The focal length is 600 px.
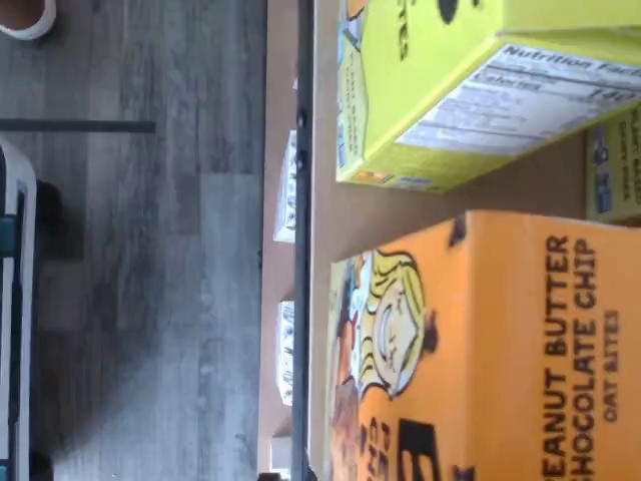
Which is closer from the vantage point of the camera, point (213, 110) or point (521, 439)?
point (521, 439)

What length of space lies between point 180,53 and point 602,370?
98.2 cm

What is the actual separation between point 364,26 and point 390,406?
0.437 ft

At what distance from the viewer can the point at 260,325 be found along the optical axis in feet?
3.15

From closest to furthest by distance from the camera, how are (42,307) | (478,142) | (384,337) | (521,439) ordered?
1. (521,439)
2. (384,337)
3. (478,142)
4. (42,307)

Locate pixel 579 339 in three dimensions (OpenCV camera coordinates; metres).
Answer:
(0.046, 0.016, 0.111)

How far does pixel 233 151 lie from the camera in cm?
98.2

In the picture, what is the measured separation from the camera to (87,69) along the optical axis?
3.164 ft

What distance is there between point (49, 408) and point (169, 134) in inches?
17.91

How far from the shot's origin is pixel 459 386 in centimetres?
10.9

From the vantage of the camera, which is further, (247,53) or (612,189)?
(247,53)

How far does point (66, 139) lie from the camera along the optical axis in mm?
949

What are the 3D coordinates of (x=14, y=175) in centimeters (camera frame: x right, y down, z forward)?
(-33.1, -7.9, 64.0)

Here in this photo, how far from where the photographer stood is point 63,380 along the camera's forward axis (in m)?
0.91

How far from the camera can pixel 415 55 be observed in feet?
0.53

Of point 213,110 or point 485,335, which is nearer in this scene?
point 485,335

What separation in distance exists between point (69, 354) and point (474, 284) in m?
0.92

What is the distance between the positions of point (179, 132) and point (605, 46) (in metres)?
0.92

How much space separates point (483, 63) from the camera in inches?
5.05

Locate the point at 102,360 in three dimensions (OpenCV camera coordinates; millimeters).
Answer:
(-344, 165, 923)

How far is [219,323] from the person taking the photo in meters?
0.95

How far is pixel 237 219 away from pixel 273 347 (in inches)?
8.65

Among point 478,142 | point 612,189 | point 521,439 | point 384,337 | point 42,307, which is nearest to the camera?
point 521,439
